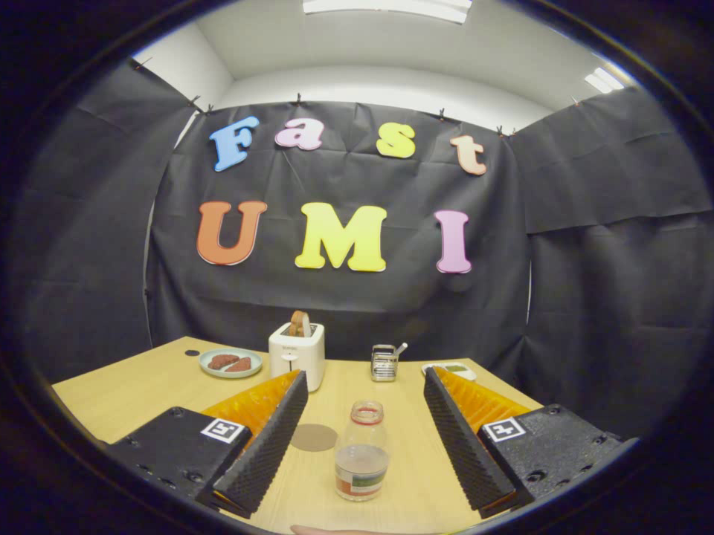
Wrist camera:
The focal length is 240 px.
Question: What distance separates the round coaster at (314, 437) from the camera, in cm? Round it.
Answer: Approximately 34 centimetres.

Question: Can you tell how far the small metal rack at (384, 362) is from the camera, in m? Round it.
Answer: Approximately 0.64 metres.

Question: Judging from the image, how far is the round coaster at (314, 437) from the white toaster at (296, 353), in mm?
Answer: Approximately 230 millimetres.

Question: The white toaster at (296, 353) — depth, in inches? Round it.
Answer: Approximately 20 inches.

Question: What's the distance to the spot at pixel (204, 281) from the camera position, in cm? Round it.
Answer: Approximately 87 centimetres.

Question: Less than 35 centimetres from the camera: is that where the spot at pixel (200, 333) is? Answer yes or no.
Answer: No.

